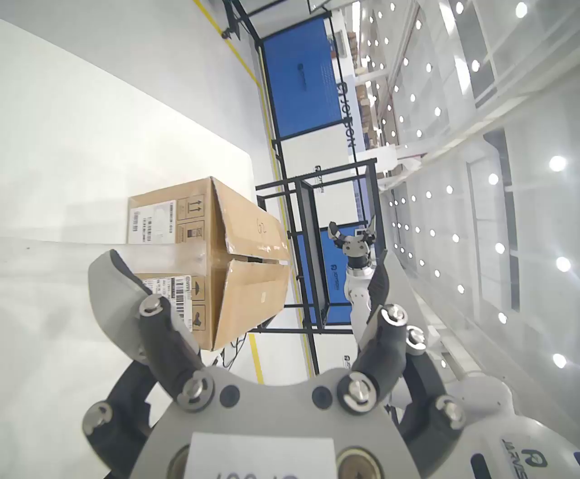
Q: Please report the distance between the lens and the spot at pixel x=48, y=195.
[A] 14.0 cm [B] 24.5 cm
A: [B] 24.5 cm
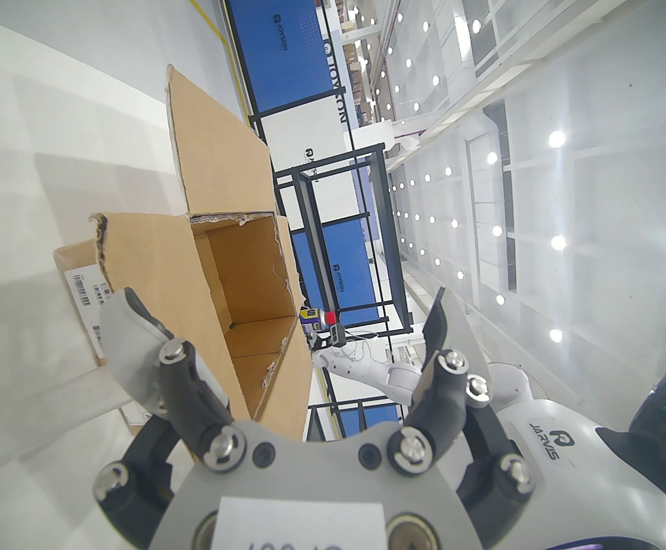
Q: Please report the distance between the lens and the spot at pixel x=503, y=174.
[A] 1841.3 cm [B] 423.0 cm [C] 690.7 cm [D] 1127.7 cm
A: [B] 423.0 cm
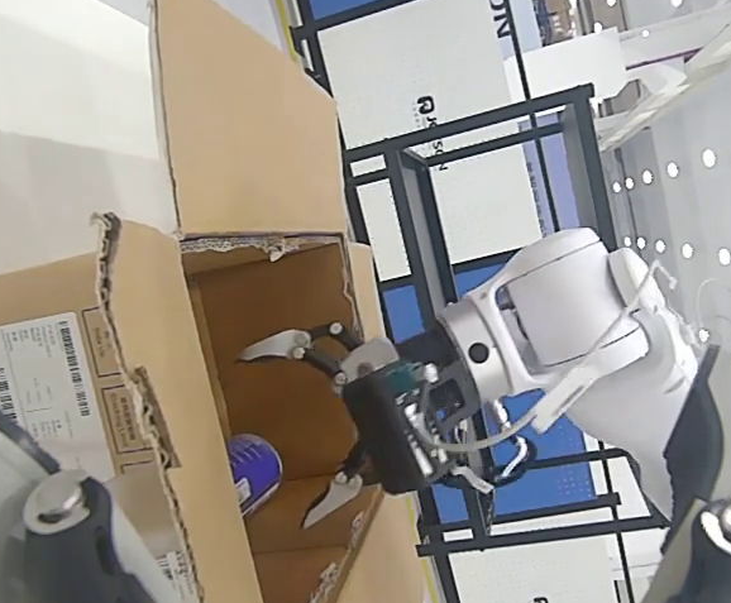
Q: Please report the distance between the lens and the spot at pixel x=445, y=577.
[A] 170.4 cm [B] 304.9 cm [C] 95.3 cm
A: [B] 304.9 cm
